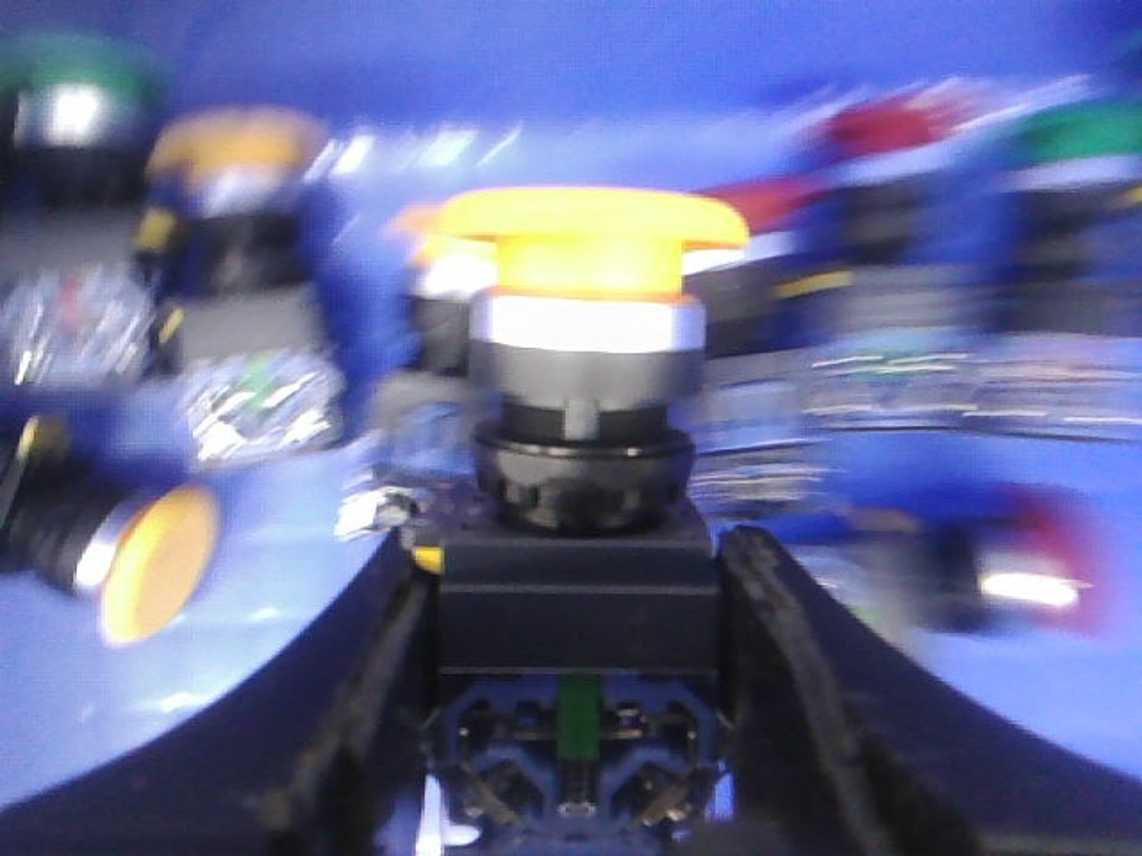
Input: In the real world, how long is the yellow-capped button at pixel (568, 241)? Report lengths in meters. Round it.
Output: 0.03 m
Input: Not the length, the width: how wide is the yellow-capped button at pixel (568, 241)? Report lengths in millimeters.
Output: 13 mm
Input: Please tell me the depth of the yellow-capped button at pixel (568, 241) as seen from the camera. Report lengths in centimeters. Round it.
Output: 10 cm
